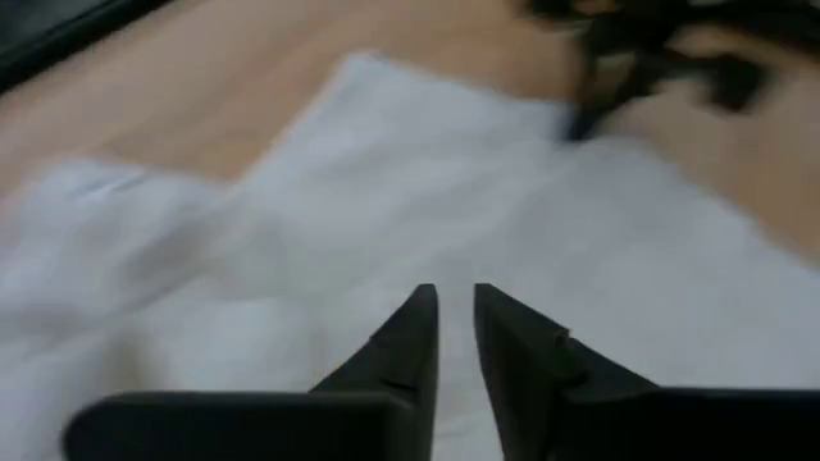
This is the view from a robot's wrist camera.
Query: Exercise: find the lateral displacement from the fingertips to the cloth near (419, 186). I need it in millimeters.
Result: 6 mm to the left
Query: Looking at this photo, what's the depth of the cloth (millimeters)?
Result: 313 mm
